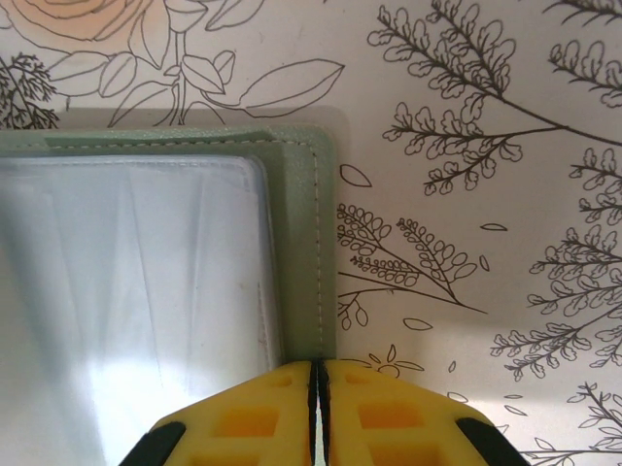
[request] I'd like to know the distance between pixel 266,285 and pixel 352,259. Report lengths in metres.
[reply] 0.02 metres.
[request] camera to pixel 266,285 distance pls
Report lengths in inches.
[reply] 3 inches.
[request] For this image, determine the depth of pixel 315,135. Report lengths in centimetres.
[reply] 7 centimetres.
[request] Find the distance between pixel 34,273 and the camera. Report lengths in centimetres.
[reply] 9 centimetres.
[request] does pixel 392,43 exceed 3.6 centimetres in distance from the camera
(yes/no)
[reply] Yes.
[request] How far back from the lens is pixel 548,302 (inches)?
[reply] 3 inches.
